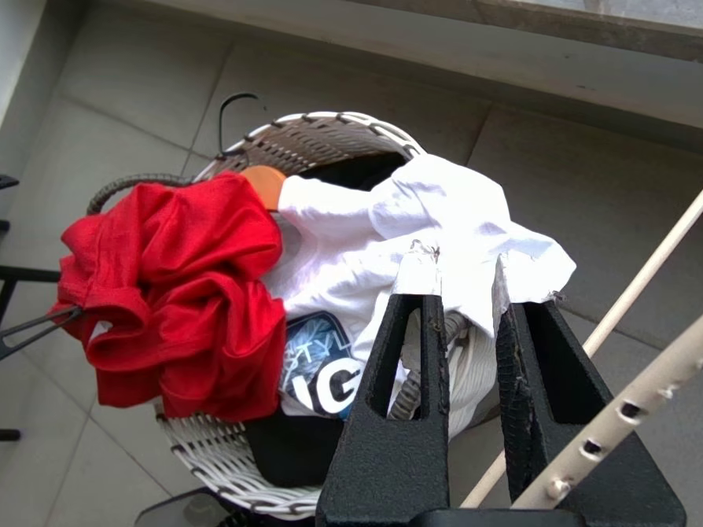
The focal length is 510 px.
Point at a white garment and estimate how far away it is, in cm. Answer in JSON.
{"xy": [437, 205], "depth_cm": 33.0}
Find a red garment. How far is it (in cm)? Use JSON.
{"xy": [171, 258], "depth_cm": 40.9}
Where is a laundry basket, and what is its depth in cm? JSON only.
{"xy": [318, 138], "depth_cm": 47.8}
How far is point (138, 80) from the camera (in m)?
1.17
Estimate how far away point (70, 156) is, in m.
1.26
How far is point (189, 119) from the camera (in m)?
1.06
